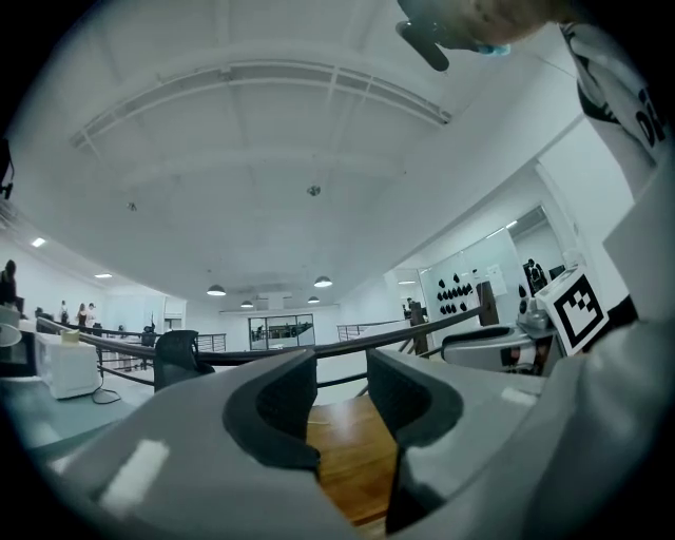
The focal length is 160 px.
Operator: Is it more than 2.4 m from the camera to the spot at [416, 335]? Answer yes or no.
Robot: No
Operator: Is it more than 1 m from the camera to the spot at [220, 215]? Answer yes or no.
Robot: Yes
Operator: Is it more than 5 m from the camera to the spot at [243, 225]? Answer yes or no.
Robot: No
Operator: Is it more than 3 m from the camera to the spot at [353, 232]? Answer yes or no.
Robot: Yes
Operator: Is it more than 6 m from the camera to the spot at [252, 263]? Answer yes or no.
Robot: No
